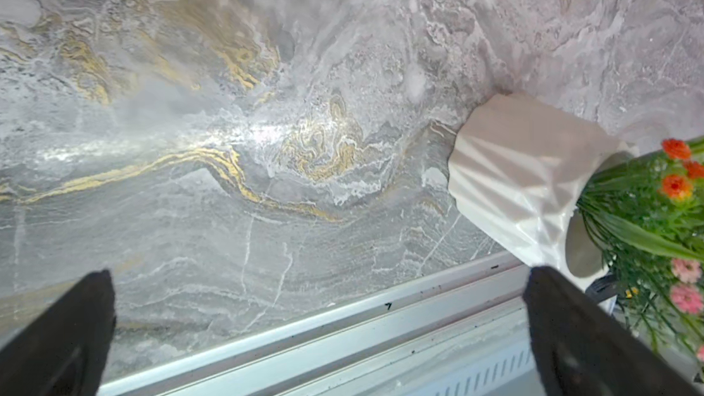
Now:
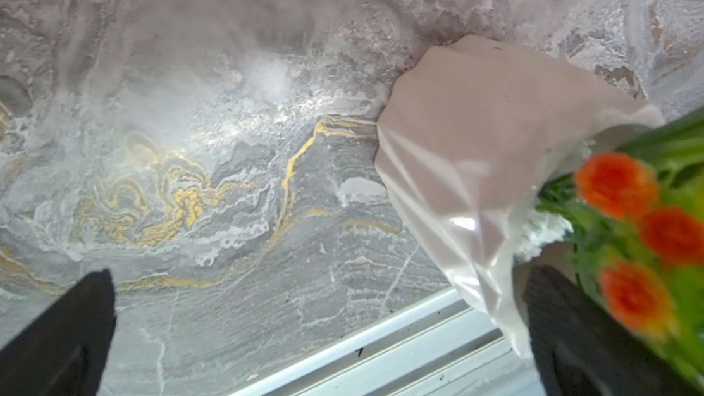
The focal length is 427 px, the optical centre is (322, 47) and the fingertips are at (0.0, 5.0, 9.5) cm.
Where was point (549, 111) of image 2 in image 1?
[589, 137]
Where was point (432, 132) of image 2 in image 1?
[513, 139]
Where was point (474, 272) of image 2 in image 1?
[541, 222]
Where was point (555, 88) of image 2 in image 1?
[588, 129]
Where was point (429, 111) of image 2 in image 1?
[509, 127]
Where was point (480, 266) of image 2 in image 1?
[551, 216]
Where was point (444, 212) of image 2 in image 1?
[525, 186]
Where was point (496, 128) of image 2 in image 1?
[562, 140]
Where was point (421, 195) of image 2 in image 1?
[505, 176]
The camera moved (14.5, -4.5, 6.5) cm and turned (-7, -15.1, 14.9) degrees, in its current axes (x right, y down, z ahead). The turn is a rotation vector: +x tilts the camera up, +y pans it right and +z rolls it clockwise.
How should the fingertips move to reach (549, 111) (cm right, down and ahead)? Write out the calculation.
Match in image 1: (589, 137)
Lens distortion: small
Without the rotation = (589, 137) rotated by (7, 15.1, -14.9) degrees = (789, -6)
Disparity in x = 789 - 549 = 240 px
Pixels from centre = 789 - 322 = 467 px
Depth = (focal length * move right - pixels from centre * move ahead) / disparity = (427 * 14.5 - 467 * 6.5) / 240 = (6191.5 - 3035.5) / 240 = 3156 / 240 = 13.2 cm
Right of the camera ≈ 7.1 cm
Down from the camera ≈ 1.8 cm
From the fingertips = (right, down, depth) - fingertips = (7.1, 1.8, 13.2) - (0.0, 5.0, 9.5) = (7.1, -3.2, 3.7) cm
If I closed now, would that point be between the fingertips? no
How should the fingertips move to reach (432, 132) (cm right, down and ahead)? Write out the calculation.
Match in image 1: (513, 139)
Lens distortion: small
Without the rotation = (513, 139) rotated by (7, 15.1, -14.9) degrees = (680, 21)
Disparity in x = 680 - 432 = 248 px
Pixels from centre = 680 - 322 = 358 px
Depth = (focal length * move right - pixels from centre * move ahead) / disparity = (427 * 14.5 - 358 * 6.5) / 248 = (6191.5 - 2327) / 248 = 3864.5 / 248 = 15.6 cm
Right of the camera ≈ 4.1 cm
Down from the camera ≈ 2.9 cm
From the fingertips = (right, down, depth) - fingertips = (4.1, 2.9, 15.6) - (0.0, 5.0, 9.5) = (4.1, -2.1, 6.1) cm
If I closed now, would that point be between the fingertips? no
